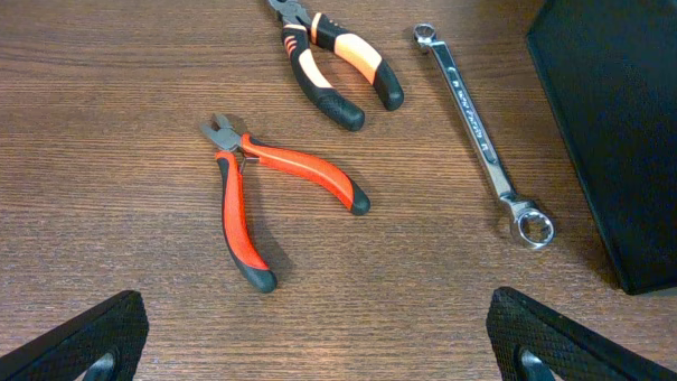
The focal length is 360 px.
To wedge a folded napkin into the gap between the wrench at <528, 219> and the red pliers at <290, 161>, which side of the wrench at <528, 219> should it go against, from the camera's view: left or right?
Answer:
left
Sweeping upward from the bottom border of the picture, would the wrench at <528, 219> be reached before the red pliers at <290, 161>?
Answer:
yes
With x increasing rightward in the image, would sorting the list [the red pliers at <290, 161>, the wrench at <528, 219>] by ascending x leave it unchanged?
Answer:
yes
